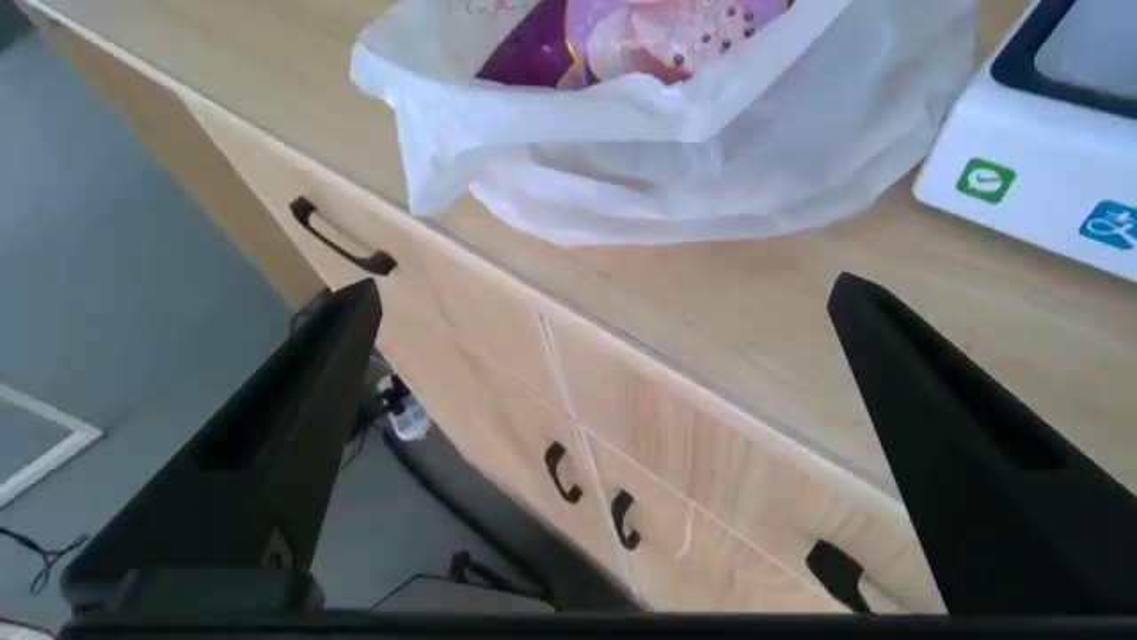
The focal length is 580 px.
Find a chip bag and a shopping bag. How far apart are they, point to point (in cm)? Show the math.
Chip bag: at (604, 36), depth ≈ 21.3 cm
Shopping bag: at (713, 144), depth ≈ 22.1 cm
Gap across the image ≈ 5.6 cm
Depth gap = 22.1 − 21.3 = 0.8 cm
Total distance = √(gap across the image² + depth gap²) = √(5.6² + 0.8²) = 5.7 cm
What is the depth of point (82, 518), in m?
1.25
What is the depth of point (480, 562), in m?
1.07
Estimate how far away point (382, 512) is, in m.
1.17
